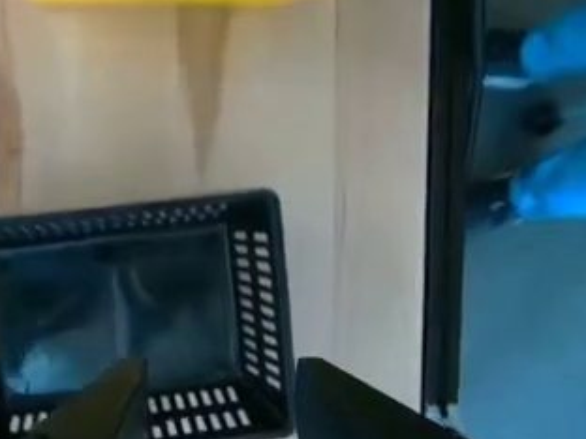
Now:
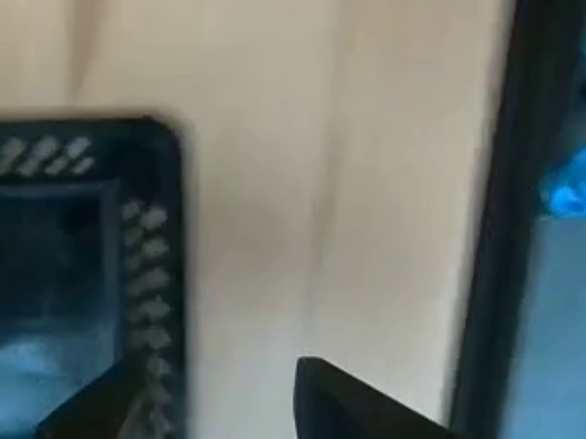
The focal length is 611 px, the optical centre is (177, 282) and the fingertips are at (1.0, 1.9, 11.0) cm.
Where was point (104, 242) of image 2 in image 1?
[221, 261]
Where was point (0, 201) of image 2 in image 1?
[161, 240]
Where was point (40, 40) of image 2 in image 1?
[180, 152]
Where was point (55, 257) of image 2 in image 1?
[193, 270]
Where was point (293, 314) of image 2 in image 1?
[329, 298]
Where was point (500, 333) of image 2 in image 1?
[448, 323]
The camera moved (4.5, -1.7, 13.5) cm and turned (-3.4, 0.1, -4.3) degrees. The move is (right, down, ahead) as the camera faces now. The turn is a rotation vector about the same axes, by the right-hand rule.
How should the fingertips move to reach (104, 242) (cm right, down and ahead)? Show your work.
Match in image 1: (221, 261)
Lens distortion: small
Without the rotation = (221, 261) rotated by (3.4, -0.1, 4.3) degrees = (223, 228)
Disparity in x = 223 - 104 = 119 px
Pixels from centre = 223 - 177 = 46 px
Depth = (focal length * move right - pixels from centre * move ahead) / disparity = (611 * 4.5 - 46 * 13.5) / 119 = (2749.5 - 621) / 119 = 2128.5 / 119 = 17.9 cm
Right of the camera = (x - centre x) * depth / focal length = (104 - 177) * 17.9 / 611 = -2.1 cm
Down from the camera = (y - centre y) * depth / focal length = (242 - 282) * 17.9 / 611 = -1.2 cm
From the fingertips = (right, down, depth) - fingertips = (-2.1, -1.2, 17.9) - (1.0, 1.9, 11.0) = (-3.1, -3.1, 6.9) cm
If I closed now, would that point be between the fingertips? no
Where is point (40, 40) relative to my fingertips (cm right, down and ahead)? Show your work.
Match in image 1: (180, 152)
Lens distortion: small
Without the rotation = (180, 152) rotated by (3.4, -0.1, 4.3) degrees = (190, 114)
Disparity in x = 190 - 40 = 150 px
Pixels from centre = 190 - 177 = 13 px
Depth = (focal length * move right - pixels from centre * move ahead) / disparity = (611 * 4.5 - 13 * 13.5) / 150 = (2749.5 - 175.5) / 150 = 2574 / 150 = 17.2 cm
Right of the camera = (x - centre x) * depth / focal length = (40 - 177) * 17.2 / 611 = -3.9 cm
Down from the camera = (y - centre y) * depth / focal length = (40 - 282) * 17.2 / 611 = -6.8 cm
From the fingertips = (right, down, depth) - fingertips = (-3.9, -6.8, 17.2) - (1.0, 1.9, 11.0) = (-4.9, -8.7, 6.2) cm
If I closed now, would that point be between the fingertips? no
